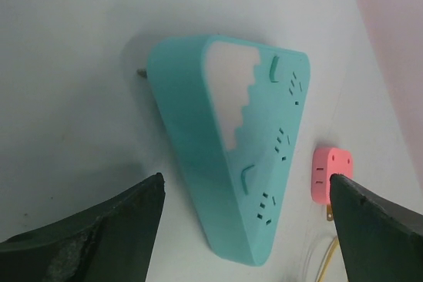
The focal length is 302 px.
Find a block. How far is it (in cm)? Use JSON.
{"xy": [231, 152], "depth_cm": 14.0}
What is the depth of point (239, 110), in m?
0.143
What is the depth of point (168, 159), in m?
0.168
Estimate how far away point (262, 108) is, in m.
0.162
